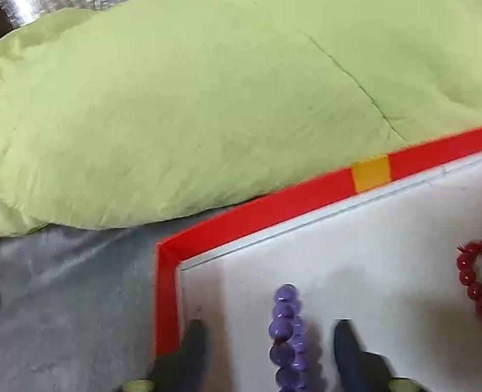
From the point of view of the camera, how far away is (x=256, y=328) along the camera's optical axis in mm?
156

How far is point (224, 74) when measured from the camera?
0.18 metres

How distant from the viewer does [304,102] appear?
19.1 cm

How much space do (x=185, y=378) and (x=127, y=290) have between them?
0.17 meters

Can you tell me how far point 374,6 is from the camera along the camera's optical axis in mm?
182

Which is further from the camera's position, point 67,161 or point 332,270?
point 67,161

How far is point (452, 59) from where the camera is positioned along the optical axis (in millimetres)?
178

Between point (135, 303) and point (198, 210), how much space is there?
0.274ft

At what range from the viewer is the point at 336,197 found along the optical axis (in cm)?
18.8

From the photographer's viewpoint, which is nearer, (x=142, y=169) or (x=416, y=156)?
(x=416, y=156)

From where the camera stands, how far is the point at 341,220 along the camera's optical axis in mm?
185

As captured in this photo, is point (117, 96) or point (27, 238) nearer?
point (117, 96)

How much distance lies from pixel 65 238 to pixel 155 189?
14.3 cm

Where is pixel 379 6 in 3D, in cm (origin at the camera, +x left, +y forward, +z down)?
(-9.3, 18.2, -14.1)

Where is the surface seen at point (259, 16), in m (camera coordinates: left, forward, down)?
(-0.010, 0.182, -0.118)

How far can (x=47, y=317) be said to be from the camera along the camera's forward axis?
24.1 cm

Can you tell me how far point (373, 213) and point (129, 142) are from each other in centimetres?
16.0
